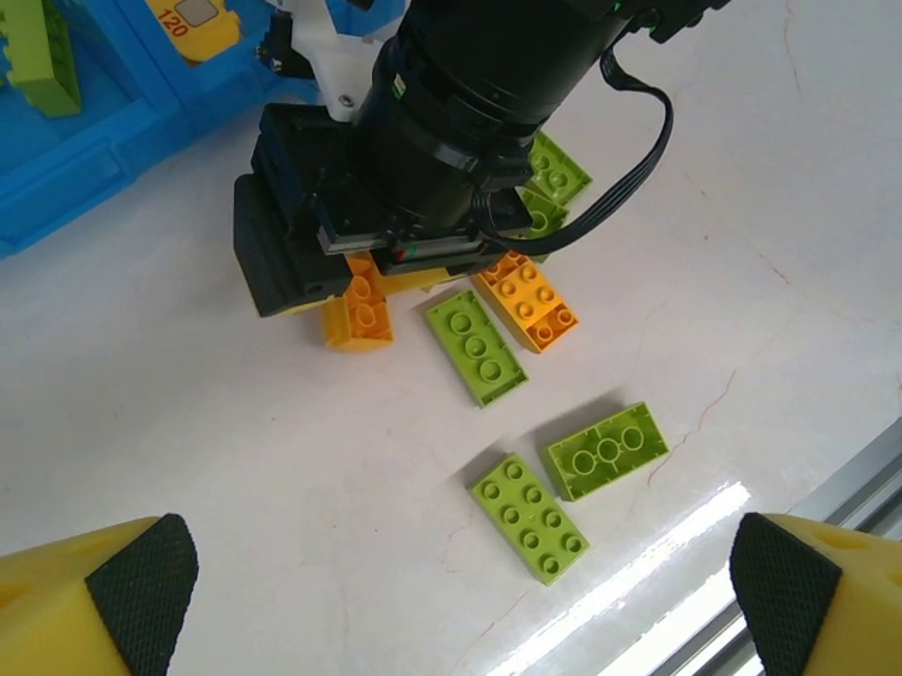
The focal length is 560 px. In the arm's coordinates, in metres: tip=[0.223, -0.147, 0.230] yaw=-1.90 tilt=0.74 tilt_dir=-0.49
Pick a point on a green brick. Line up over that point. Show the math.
Green brick: at (478, 345)
Spot straight below the gripper: (401, 511)
Error right in the picture ≈ 0.042 m
Error up in the picture ≈ 0.090 m
Picture right, in the arm's axes = (cos(yaw), sin(yaw)) = (cos(-1.90), sin(-1.90)) = (-0.323, -0.946)
Picture up, in the arm's axes = (-sin(yaw), cos(yaw)) = (0.946, -0.323)
Move = error right × picture right + error up × picture up = 0.042 × (-0.323, -0.946) + 0.090 × (0.946, -0.323) = (0.072, -0.069) m
New position = tip + move = (0.223, -0.147) + (0.072, -0.069) = (0.295, -0.216) m
Length of the move = √(0.072² + (-0.069)²) = 0.100 m
Already lined up (within 0.02 m)? 0.100 ≥ 0.02, so no
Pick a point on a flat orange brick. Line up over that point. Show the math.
Flat orange brick: at (524, 299)
Spot straight below the gripper: (401, 511)
Error right in the picture ≈ 0.068 m
Error up in the picture ≈ 0.117 m
Picture right, in the arm's axes = (cos(yaw), sin(yaw)) = (cos(-1.90), sin(-1.90)) = (-0.323, -0.946)
Picture up, in the arm's axes = (-sin(yaw), cos(yaw)) = (0.946, -0.323)
Move = error right × picture right + error up × picture up = 0.068 × (-0.323, -0.946) + 0.117 × (0.946, -0.323) = (0.089, -0.102) m
New position = tip + move = (0.223, -0.147) + (0.089, -0.102) = (0.312, -0.249) m
Length of the move = √(0.089² + (-0.102)²) = 0.135 m
Already lined up (within 0.02 m)? 0.135 ≥ 0.02, so no
